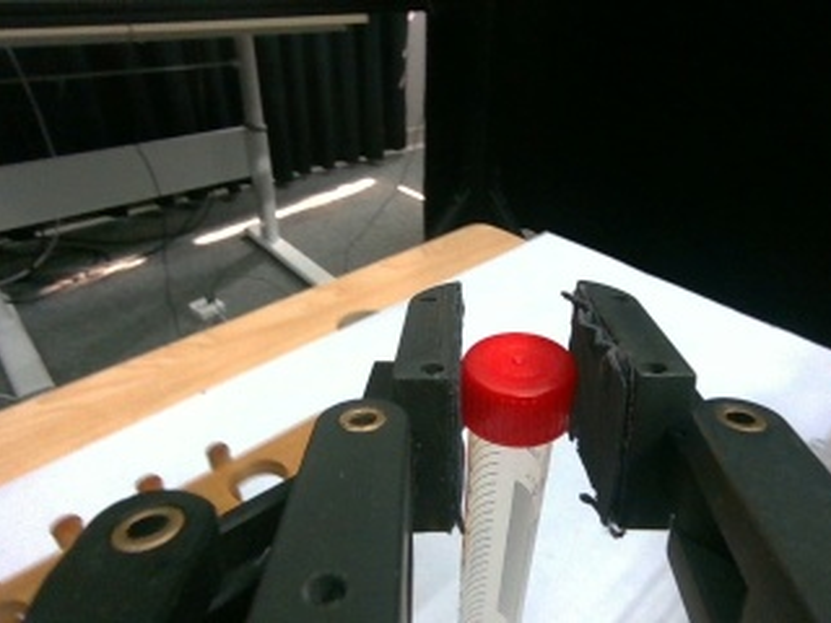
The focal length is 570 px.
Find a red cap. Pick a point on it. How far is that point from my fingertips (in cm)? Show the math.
Where the fingertips would meet: pixel (512, 349), depth ≈ 11.4 cm
Red cap: pixel (515, 367), depth ≈ 8.9 cm
Ahead = object depth - fingertip depth = 8.9 - 11.4 = -2.5 cm
Right of the fingertips ≈ -0.2 cm
Down from the fingertips ≈ 0.1 cm
Distance = √(ahead² + right² + down²) = √((-2.5)² + (-0.2)² + 0.1²) = 2.5 cm
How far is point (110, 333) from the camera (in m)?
1.440
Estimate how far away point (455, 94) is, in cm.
144.2
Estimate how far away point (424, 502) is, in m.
0.080
